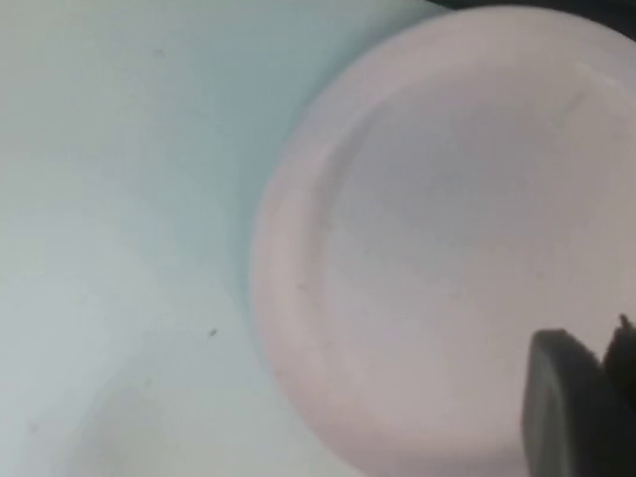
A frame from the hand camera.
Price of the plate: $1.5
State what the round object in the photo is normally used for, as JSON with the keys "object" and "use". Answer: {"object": "plate", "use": "holding or serving food"}
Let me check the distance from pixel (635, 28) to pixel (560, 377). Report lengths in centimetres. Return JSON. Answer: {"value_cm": 19.1}
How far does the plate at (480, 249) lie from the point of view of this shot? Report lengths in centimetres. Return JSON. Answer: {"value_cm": 28.6}
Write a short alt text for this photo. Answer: Empty pale plate on a light surface
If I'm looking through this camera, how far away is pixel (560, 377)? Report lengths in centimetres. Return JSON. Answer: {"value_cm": 9.6}
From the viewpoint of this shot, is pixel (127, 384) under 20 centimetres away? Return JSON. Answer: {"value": false}
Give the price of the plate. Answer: $1.5
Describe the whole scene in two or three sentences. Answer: A pale, pinkish-white round plate with nothing on it lies on a light surface that has a few small dark specks. The plate runs past the right edge of the view. Dark shapes show at the top right and bottom right corners, and the image is slightly blurry.
